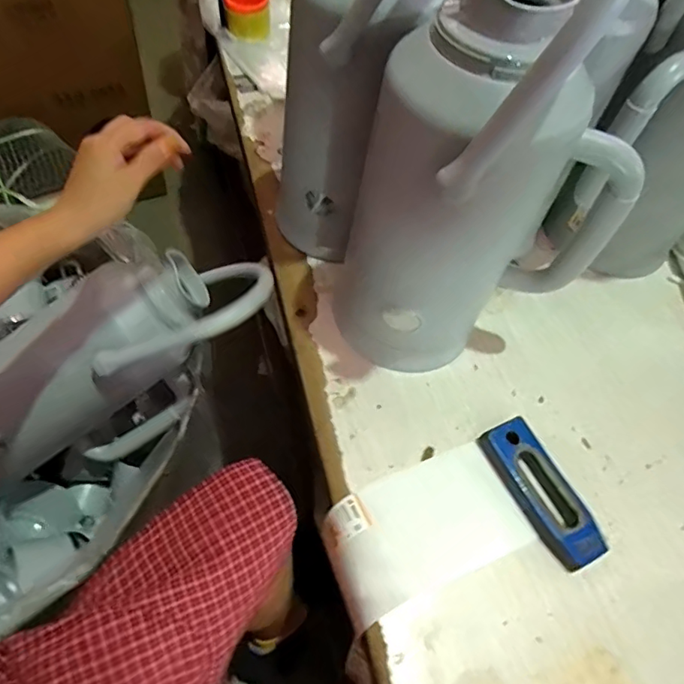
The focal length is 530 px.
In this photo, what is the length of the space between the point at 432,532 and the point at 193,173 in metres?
1.786

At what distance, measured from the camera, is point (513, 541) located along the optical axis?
1.785 ft

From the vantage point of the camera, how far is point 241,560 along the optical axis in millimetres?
476

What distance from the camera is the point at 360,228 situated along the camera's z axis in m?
0.570

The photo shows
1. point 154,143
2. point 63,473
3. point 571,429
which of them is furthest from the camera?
point 63,473

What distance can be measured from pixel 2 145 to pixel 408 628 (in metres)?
1.188

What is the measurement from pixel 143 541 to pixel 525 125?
45.5 cm

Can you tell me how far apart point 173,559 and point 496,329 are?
1.465 feet

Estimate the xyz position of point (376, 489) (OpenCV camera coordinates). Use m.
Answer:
(0.033, 0.144, 0.556)

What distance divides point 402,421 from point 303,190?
1.019ft

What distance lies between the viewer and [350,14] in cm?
42.8

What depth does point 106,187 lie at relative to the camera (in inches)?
17.43

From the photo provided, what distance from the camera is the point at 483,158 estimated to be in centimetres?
35.7

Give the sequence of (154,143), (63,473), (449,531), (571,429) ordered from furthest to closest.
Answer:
(63,473) > (571,429) > (449,531) > (154,143)

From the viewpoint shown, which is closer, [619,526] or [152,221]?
[619,526]

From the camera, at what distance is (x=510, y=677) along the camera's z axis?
0.497m

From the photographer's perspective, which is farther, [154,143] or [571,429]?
[571,429]

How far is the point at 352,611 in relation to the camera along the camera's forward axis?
52.1cm

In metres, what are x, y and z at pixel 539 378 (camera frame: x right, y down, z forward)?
(0.232, 0.039, 0.658)

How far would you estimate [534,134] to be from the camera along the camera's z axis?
36.0 cm

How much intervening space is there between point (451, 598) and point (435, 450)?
5.39 inches

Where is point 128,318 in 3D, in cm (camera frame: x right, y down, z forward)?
(-24.7, -2.8, 59.9)

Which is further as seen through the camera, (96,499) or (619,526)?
(96,499)
